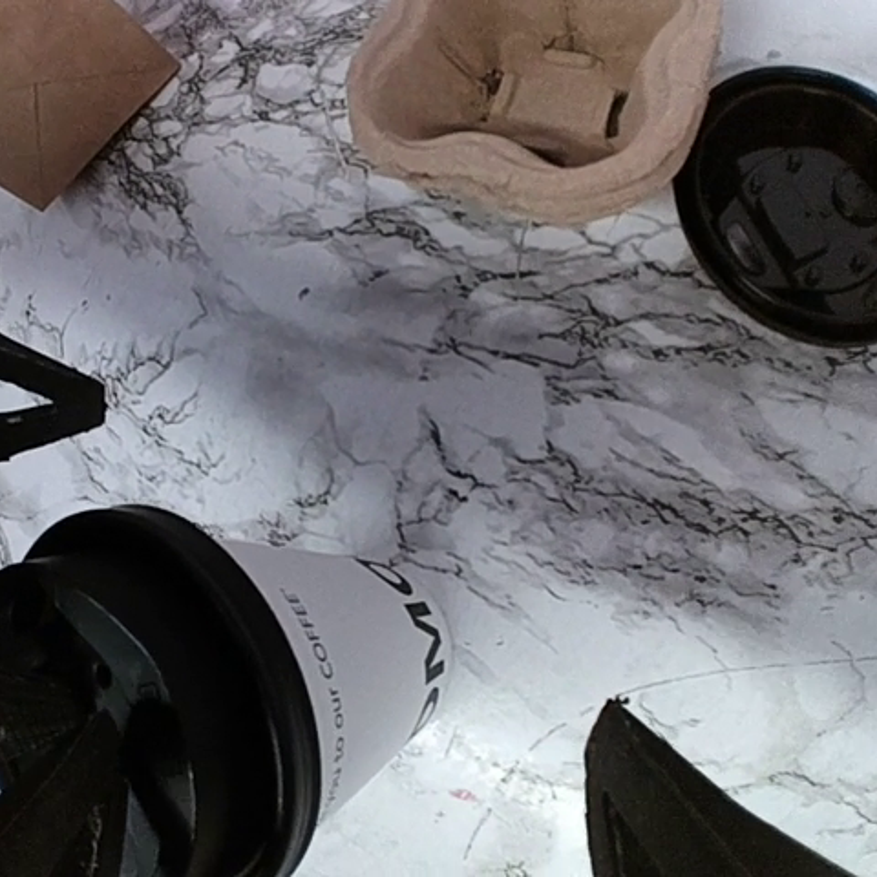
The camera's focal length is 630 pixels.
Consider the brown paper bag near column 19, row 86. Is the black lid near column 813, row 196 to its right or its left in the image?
right

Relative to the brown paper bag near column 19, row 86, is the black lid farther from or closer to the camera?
closer

